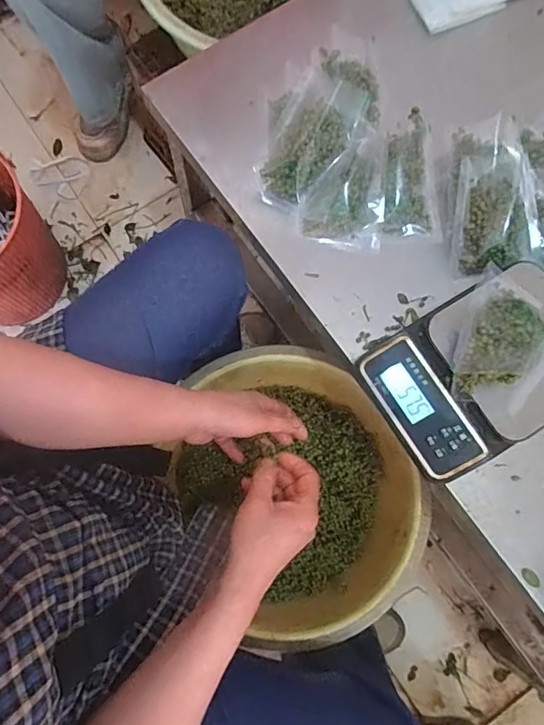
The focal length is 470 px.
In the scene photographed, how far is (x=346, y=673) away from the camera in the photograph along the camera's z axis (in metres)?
0.47

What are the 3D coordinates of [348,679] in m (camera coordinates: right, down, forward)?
(0.074, 0.314, 0.459)

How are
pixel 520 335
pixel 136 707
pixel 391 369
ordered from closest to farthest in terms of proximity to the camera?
pixel 136 707
pixel 520 335
pixel 391 369

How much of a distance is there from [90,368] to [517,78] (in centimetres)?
63.8

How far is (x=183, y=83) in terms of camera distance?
58.3cm

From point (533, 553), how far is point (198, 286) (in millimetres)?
433

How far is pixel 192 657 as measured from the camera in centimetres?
35.8

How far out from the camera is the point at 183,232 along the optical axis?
48.1 cm

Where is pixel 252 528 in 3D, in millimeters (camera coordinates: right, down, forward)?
(-18, 147, 405)

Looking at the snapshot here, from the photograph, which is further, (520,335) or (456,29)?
(456,29)

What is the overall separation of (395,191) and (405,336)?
17.8 cm

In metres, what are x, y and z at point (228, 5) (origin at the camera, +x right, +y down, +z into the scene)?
(-0.071, -0.549, 0.732)

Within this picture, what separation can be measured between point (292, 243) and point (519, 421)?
295 millimetres

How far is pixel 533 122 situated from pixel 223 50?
0.39 m

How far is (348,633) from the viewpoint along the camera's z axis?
1.849 ft

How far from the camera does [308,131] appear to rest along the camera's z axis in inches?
19.76

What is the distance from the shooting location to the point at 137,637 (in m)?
0.43

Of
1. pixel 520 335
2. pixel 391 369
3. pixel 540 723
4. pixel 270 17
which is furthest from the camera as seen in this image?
pixel 540 723

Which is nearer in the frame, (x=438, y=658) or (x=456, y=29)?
(x=456, y=29)

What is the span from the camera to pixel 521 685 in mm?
897

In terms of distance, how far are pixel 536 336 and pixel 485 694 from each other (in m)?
0.79

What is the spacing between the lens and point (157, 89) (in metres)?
0.58

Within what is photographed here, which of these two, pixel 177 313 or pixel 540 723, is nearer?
pixel 177 313
